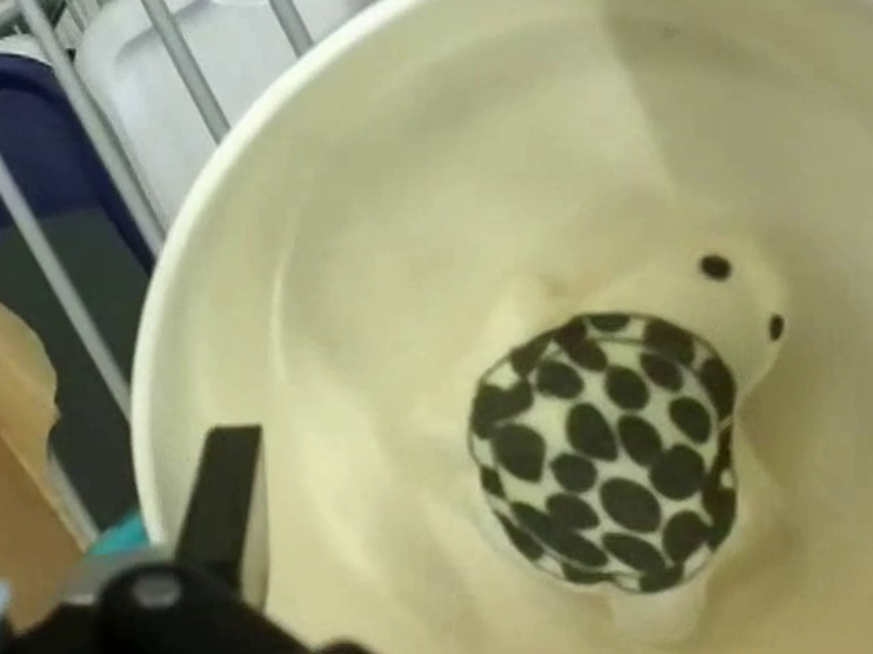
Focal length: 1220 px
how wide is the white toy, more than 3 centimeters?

yes

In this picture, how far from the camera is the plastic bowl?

around 18.1 centimeters

